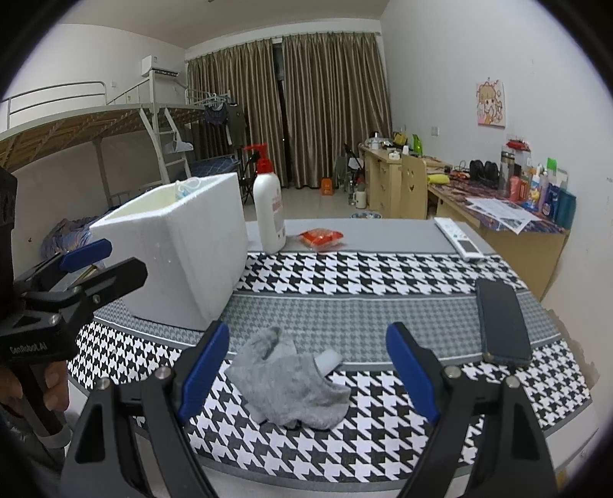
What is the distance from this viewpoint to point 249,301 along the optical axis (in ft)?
1.066

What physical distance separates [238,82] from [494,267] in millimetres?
4191

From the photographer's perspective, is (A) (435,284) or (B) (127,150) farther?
(B) (127,150)

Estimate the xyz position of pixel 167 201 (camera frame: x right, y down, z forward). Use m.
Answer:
(-0.245, -0.106, 0.352)

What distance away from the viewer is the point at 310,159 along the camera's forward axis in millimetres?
3525

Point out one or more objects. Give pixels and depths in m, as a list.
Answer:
- crumpled grey sock (291, 383): 0.179 m
- white foam box (180, 261): 0.217 m

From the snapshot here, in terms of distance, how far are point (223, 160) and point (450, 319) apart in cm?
379.9

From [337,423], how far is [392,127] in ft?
12.873

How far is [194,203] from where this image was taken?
0.766ft

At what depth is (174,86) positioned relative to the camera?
262.3 cm

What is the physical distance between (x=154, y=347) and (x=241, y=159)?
3917 mm

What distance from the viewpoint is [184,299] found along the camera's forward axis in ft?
0.799

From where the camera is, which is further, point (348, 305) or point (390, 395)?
point (348, 305)

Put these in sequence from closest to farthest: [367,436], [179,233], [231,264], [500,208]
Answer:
[367,436]
[179,233]
[231,264]
[500,208]

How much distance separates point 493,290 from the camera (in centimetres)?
27.3

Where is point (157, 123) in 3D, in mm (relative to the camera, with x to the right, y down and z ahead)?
(-1331, -1226, 1507)

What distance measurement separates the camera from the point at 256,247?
0.468 m

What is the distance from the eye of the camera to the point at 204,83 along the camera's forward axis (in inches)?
115.12
